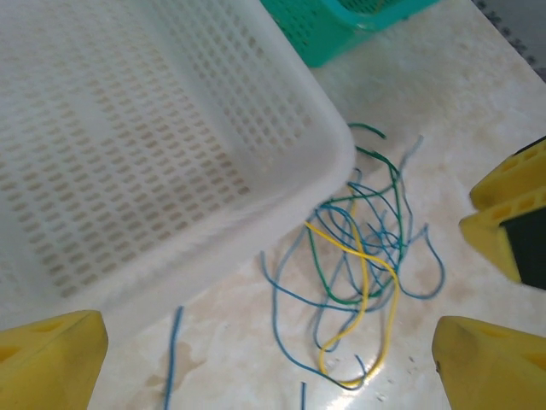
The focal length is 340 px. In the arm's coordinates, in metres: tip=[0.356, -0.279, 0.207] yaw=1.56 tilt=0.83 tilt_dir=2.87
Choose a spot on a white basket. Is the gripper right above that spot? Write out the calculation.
White basket: at (171, 138)
Spot straight below the gripper: (204, 327)
Offset right in the image ≈ -0.041 m
Offset up in the image ≈ 0.158 m
Image right, in the arm's axes = (cos(yaw), sin(yaw)) = (cos(1.56), sin(1.56)) = (0.011, 1.000)
Image up, in the arm's axes = (-sin(yaw), cos(yaw)) = (-1.000, 0.011)
Move = offset right * image right + offset up * image up = -0.041 * (0.011, 1.000) + 0.158 * (-1.000, 0.011) = (-0.158, -0.039) m
New position = tip + move = (0.356, -0.279) + (-0.158, -0.039) = (0.198, -0.318) m
Length of the move = sqrt((-0.158)^2 + (-0.039)^2) = 0.163 m
Lined up (within 0.02 m)? 0.163 >= 0.02, so no
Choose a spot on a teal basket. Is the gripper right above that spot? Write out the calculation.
Teal basket: at (321, 29)
Spot straight below the gripper: (204, 327)
Offset right in the image ≈ 0.080 m
Offset up in the image ≈ 0.254 m
Image right, in the arm's axes = (cos(yaw), sin(yaw)) = (cos(1.56), sin(1.56)) = (0.011, 1.000)
Image up, in the arm's axes = (-sin(yaw), cos(yaw)) = (-1.000, 0.011)
Move = offset right * image right + offset up * image up = 0.080 * (0.011, 1.000) + 0.254 * (-1.000, 0.011) = (-0.253, 0.083) m
New position = tip + move = (0.356, -0.279) + (-0.253, 0.083) = (0.103, -0.196) m
Length of the move = sqrt((-0.253)^2 + 0.083^2) = 0.266 m
Lined up (within 0.02 m)? 0.266 >= 0.02, so no
